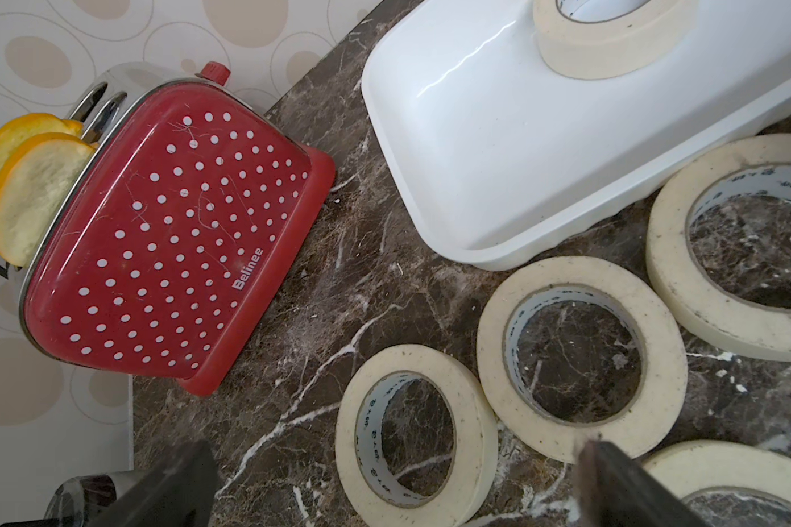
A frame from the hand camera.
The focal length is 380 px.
1. The tape at pixel (413, 519): offset from the fingertips, in the hand frame, in centimeters? Answer in a sentence.
In gripper coordinates, the offset from the fingertips to the tape at pixel (413, 519) is 1.1 centimetres to the right, 17.0 centimetres down and 8.1 centimetres forward.
2. How much up-down offset separates the shallow white glossy storage box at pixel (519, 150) from the TCP's approach line in the tool frame, in centimeters? Answer in a sentence.
In the gripper's frame, the shallow white glossy storage box sits relative to its pointing line, up or down, at 0.5 centimetres up.
3. What advance is still needed to bring the fingertips level with the red dotted toaster, in centimeters? Answer in a sentence.
In the pointing direction, the distance still to close between the jaws and the red dotted toaster is 22.1 centimetres.
4. which way to nudge the arm for the shallow white glossy storage box, left or right
Answer in a sentence.
Measured against the claw, the shallow white glossy storage box lies right.
5. left/right distance from the fingertips to the red dotted toaster
I need it in centimeters. Answer in a sentence.
The TCP must translate sideways to align with the red dotted toaster, by 18.7 centimetres to the left.
6. how far left-right is the roll at pixel (572, 278) relative to the hand
I need it in centimeters. Answer in a sentence.
The left/right gap between the gripper fingers and the roll at pixel (572, 278) measures 11.3 centimetres to the right.
7. Tell me the along-axis distance from the gripper's tips to the shallow white glossy storage box. I need it in centimeters. Answer in a sentence.
The axial distance from the jaws to the shallow white glossy storage box is 27.0 centimetres.
